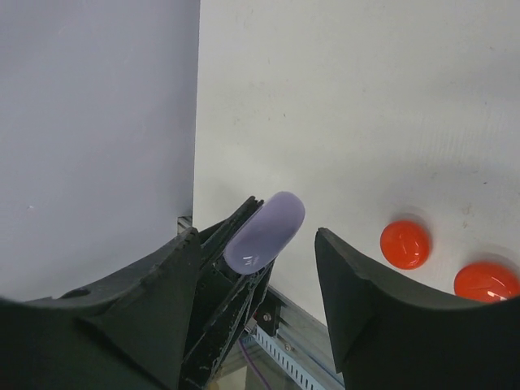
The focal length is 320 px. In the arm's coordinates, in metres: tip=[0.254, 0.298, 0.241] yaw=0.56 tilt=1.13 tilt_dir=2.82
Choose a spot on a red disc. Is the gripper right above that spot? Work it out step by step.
Red disc: pixel (405, 240)
Spot straight below the gripper: (281, 230)
Offset right in the picture ≈ -0.039 m (measured parallel to the ground, though from here the point appears right of the landing spot)
Offset up in the picture ≈ -0.042 m
Picture right, in the arm's axes = (cos(yaw), sin(yaw)) = (cos(0.56), sin(0.56)) = (0.847, 0.531)
Picture up, in the arm's axes = (-sin(yaw), cos(yaw)) = (-0.531, 0.847)
Move = offset right × picture right + offset up × picture up = -0.039 × (0.847, 0.531) + (-0.042) × (-0.531, 0.847) = (-0.011, -0.056) m
Goal = tip + move = (0.254, 0.298) + (-0.011, -0.056) = (0.243, 0.242) m
Distance to move = √((-0.011)² + (-0.056)²) = 0.057 m
Lined up (within 0.02 m)? 0.057 ≥ 0.02, so no
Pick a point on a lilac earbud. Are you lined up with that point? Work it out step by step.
Lilac earbud: pixel (262, 237)
Spot straight below the gripper: (281, 230)
Offset right in the picture ≈ -0.005 m
Offset up in the picture ≈ -0.004 m
Picture right, in the arm's axes = (cos(yaw), sin(yaw)) = (cos(0.56), sin(0.56)) = (0.847, 0.531)
Picture up, in the arm's axes = (-sin(yaw), cos(yaw)) = (-0.531, 0.847)
Move = offset right × picture right + offset up × picture up = -0.005 × (0.847, 0.531) + (-0.004) × (-0.531, 0.847) = (-0.002, -0.006) m
Goal = tip + move = (0.254, 0.298) + (-0.002, -0.006) = (0.252, 0.292) m
Distance to move = √((-0.002)² + (-0.006)²) = 0.006 m
Lined up (within 0.02 m)? 0.006 < 0.02, so yes
